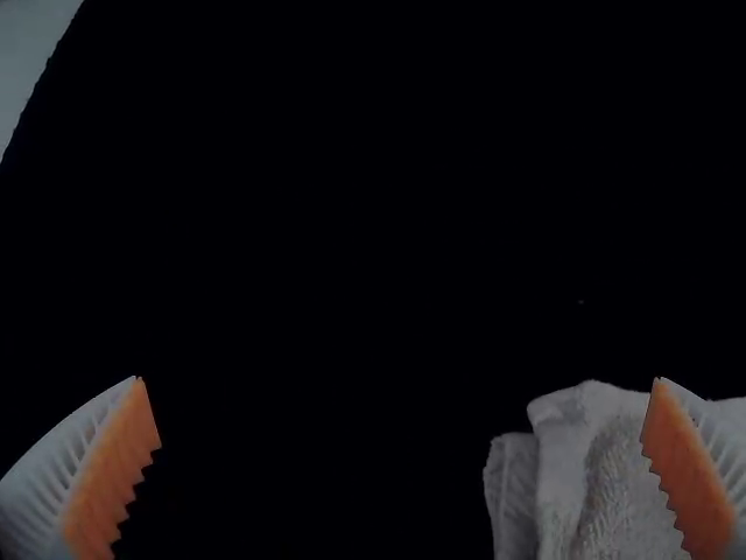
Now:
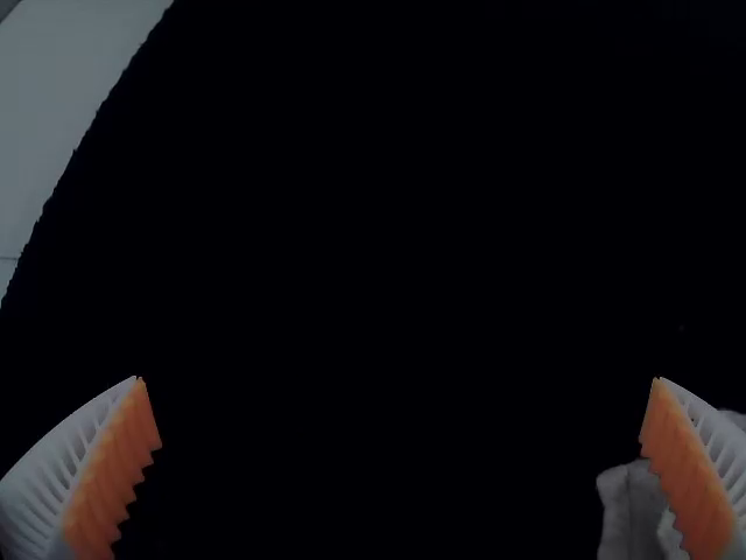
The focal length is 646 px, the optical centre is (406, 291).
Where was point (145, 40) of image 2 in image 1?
[32, 93]
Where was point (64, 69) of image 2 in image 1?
out of view
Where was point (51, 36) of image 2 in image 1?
out of view
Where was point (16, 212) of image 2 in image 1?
out of view
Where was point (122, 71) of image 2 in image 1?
[13, 131]
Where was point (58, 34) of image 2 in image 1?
out of view
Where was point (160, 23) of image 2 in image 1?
[43, 74]
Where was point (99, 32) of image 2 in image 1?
out of view
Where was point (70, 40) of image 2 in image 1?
out of view
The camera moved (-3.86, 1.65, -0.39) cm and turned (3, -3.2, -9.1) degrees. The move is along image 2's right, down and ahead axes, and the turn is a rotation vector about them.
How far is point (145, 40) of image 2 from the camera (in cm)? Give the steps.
Match in image 1: (32, 93)
Lens distortion: too large to triangulate
Depth by eye ≈ 39.3 cm
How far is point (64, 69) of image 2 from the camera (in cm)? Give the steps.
Match in image 1: out of view, so can't triangulate
Depth by eye ≈ 37.2 cm
